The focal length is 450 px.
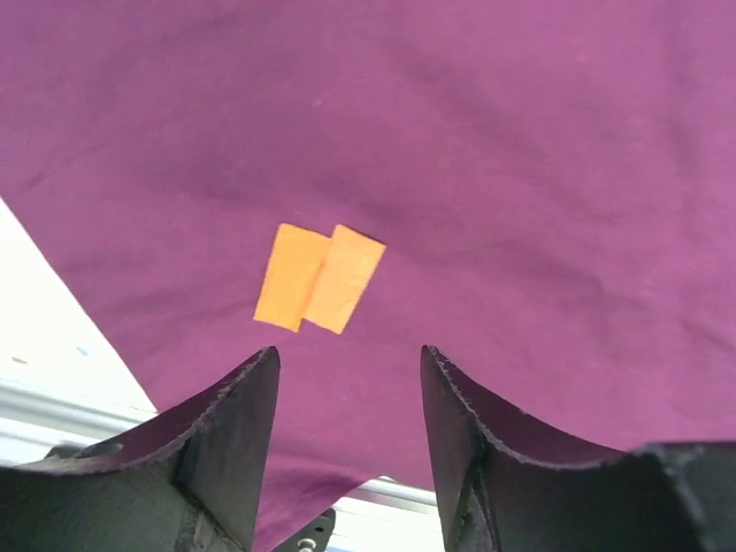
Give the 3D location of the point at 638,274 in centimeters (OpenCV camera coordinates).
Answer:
(12.7, -0.3, 21.4)

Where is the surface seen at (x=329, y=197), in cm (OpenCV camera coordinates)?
(-2.1, -3.8, 20.5)

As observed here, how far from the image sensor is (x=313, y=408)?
269 millimetres

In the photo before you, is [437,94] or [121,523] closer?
[121,523]

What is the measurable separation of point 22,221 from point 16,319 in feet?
0.23

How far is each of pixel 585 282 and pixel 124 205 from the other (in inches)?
8.88

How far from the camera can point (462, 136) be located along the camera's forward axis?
7.43 inches

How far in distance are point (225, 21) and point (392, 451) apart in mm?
248

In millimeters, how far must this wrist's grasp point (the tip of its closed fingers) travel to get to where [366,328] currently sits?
91

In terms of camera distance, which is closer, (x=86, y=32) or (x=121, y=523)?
(x=121, y=523)

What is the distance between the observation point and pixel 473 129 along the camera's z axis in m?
0.19

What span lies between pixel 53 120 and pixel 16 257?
8.2 cm

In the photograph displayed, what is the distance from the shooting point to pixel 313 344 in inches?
9.67

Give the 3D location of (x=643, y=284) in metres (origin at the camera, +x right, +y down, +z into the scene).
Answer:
(0.131, 0.002, 0.217)

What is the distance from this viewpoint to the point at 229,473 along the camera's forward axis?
0.304ft

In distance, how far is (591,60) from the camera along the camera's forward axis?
17.2 centimetres

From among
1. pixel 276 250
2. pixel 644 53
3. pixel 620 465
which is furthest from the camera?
pixel 276 250

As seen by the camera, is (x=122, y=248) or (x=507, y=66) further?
(x=122, y=248)

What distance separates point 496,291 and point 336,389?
108 millimetres

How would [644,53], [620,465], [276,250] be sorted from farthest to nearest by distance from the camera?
[276,250]
[644,53]
[620,465]

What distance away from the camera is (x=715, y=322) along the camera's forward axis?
0.23 m

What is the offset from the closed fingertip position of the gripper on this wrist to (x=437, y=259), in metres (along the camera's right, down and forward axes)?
(0.038, -0.034, 0.069)

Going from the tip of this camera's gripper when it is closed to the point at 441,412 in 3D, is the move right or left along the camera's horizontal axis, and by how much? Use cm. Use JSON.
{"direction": "right", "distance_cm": 2.4}

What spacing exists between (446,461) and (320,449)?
202 mm

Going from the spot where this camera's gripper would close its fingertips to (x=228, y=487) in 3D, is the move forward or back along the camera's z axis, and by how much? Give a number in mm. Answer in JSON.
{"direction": "back", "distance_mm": 56}

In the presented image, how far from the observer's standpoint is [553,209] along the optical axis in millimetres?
202

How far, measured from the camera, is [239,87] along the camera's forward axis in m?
0.18
